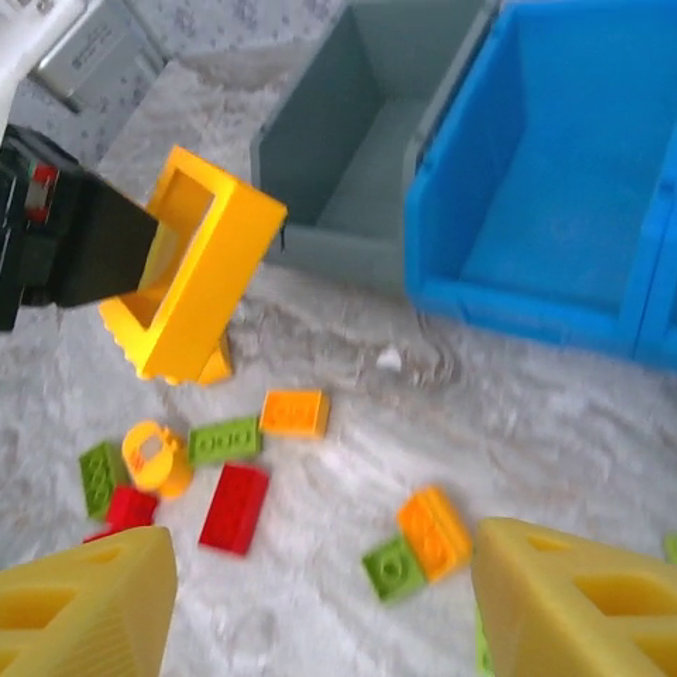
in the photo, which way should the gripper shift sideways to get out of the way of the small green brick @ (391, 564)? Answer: Left.
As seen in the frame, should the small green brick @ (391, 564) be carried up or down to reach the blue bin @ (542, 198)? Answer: Up.
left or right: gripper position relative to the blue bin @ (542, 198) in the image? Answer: Left.
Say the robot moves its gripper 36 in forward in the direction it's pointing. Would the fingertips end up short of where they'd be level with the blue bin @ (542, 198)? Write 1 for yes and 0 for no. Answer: 0
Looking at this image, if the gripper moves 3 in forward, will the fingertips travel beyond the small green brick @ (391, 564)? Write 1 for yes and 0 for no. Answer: 0
